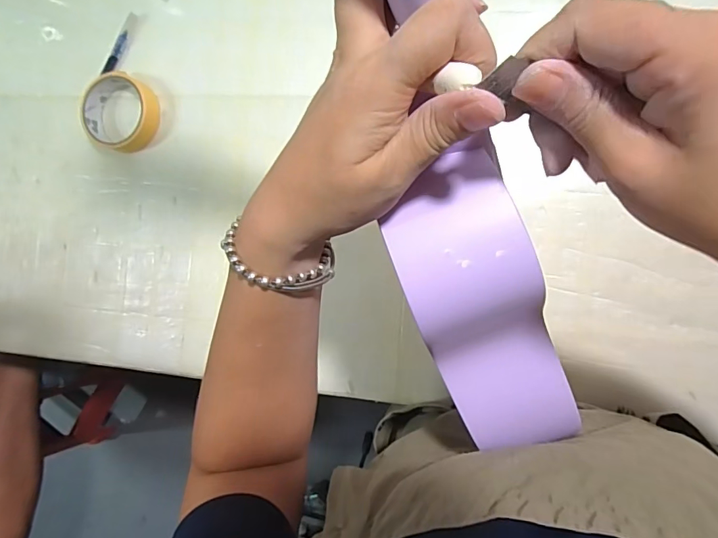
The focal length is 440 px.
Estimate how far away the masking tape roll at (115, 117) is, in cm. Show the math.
Opposite edges: (80, 112), (162, 112)
Physical size ~ 9.4 cm
Size in pixels = 162 - 80 = 82 px
Distance from the camera = focal length * physical size / size in pixels = 440 * 9.4 / 82 = 50.4 cm
